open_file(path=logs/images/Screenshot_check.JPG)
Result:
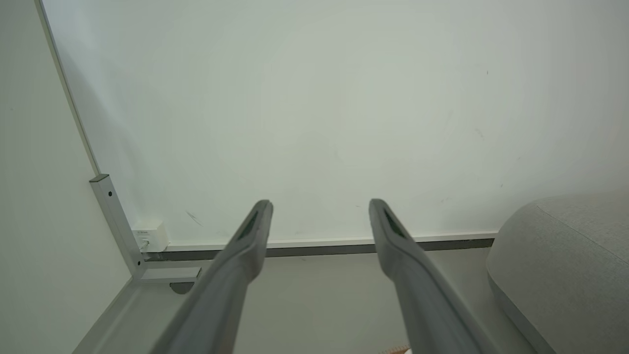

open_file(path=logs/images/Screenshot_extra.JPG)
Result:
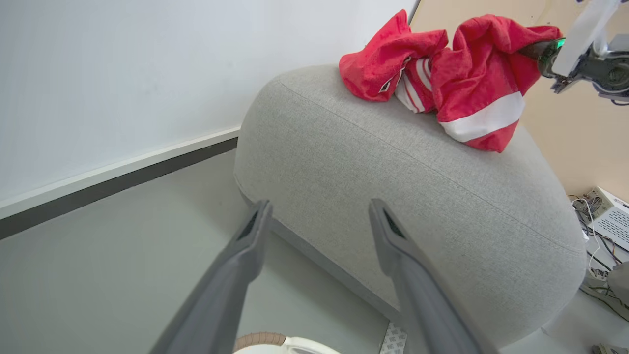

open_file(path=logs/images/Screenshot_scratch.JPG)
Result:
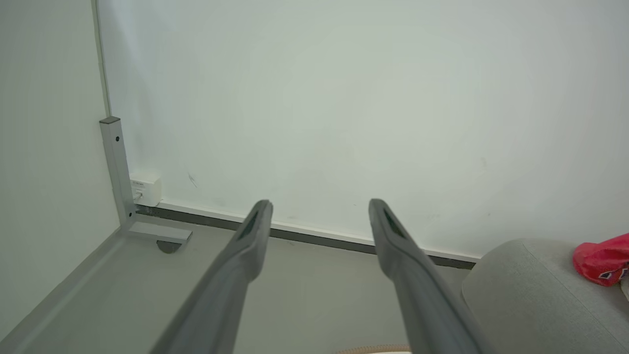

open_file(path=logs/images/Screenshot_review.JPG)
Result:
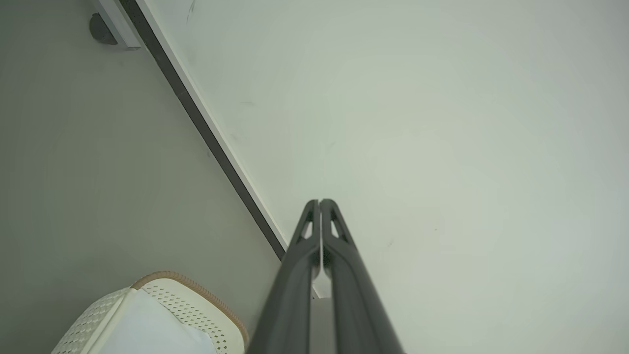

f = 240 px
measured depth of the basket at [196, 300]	44.7 centimeters.
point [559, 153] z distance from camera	62.7 centimeters.
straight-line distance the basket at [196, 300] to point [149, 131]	42.5 centimeters.
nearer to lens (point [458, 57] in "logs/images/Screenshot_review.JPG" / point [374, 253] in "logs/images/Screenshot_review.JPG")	Point [458, 57] in "logs/images/Screenshot_review.JPG".
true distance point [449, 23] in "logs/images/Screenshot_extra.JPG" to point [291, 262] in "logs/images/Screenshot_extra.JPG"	142.1 centimeters.
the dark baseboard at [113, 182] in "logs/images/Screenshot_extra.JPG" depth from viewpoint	47.3 centimeters.
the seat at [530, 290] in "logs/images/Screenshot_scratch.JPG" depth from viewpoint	50.0 centimeters.
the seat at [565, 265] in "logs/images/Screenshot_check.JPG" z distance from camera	43.1 centimeters.
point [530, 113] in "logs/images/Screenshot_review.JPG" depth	59.4 centimeters.
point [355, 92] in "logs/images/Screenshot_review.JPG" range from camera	63.5 centimeters.
